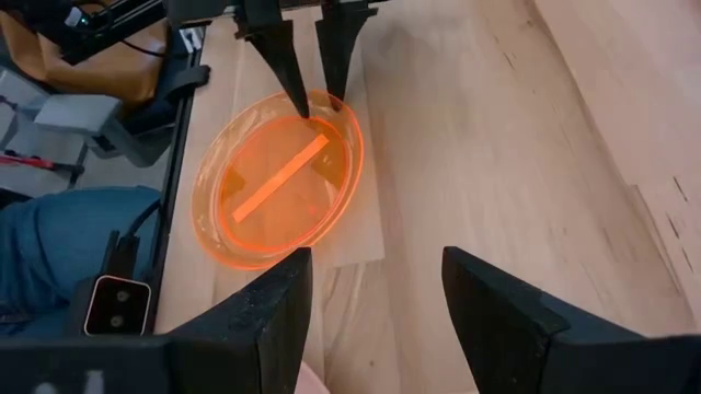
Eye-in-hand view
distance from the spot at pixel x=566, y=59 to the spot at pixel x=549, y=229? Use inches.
My estimate is 4.7 inches.
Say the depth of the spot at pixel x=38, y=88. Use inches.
Roughly 33.2 inches from the viewpoint.
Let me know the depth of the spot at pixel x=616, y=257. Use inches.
7.0 inches or so.
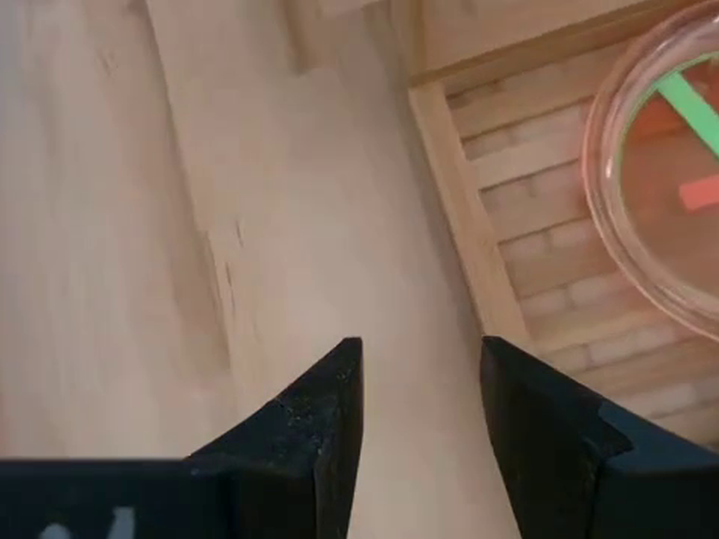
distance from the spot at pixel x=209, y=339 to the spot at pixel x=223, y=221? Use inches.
My estimate is 2.3 inches.
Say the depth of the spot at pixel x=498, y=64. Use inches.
Roughly 8.7 inches from the viewpoint.
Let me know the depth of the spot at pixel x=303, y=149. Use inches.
9.8 inches or so.
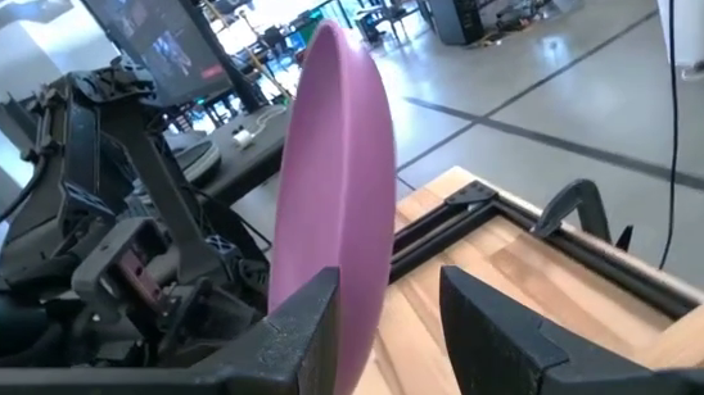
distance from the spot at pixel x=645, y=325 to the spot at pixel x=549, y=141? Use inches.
My estimate is 85.9 inches.
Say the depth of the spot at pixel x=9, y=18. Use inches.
Roughly 153.6 inches from the viewpoint.
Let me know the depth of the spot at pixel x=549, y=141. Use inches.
91.7 inches or so.
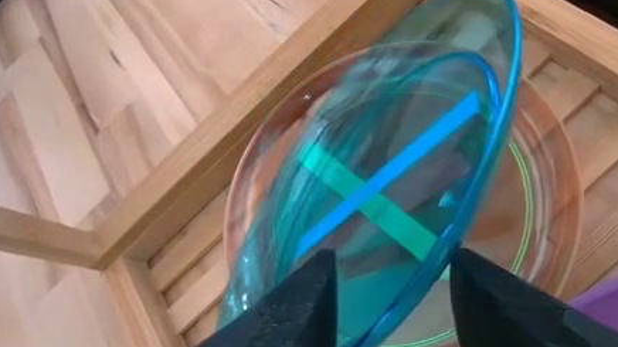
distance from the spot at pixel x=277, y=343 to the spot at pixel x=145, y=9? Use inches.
My estimate is 14.1 inches.
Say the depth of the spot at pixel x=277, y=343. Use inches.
Roughly 2.5 inches from the viewpoint.
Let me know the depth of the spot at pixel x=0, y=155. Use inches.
15.0 inches or so.
